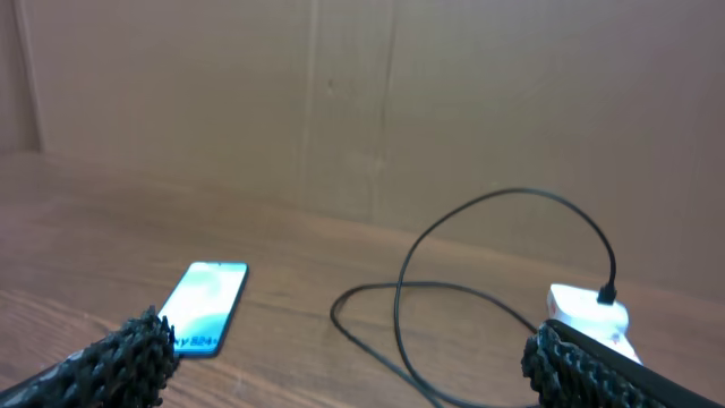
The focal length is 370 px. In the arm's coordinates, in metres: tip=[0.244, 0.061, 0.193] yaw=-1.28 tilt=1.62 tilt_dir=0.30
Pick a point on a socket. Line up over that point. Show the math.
Socket: pixel (589, 314)
Going straight down, the gripper lands: below the image
Gap right in the image: about 0.249 m
Gap up in the image: about 0.231 m
Image right, in the arm's axes = (cos(yaw), sin(yaw)) = (cos(-1.28), sin(-1.28)) = (0.287, -0.958)
Image up, in the arm's axes = (-sin(yaw), cos(yaw)) = (0.958, 0.287)
Move = gap right * image right + gap up * image up = 0.249 * (0.287, -0.958) + 0.231 * (0.958, 0.287) = (0.293, -0.172) m
Goal = tip + move = (0.244, 0.061) + (0.293, -0.172) = (0.537, -0.111) m
Length of the move = sqrt(0.293^2 + (-0.172)^2) = 0.340 m
Lined up before moving (within 0.02 m)? 0.340 >= 0.02, so no
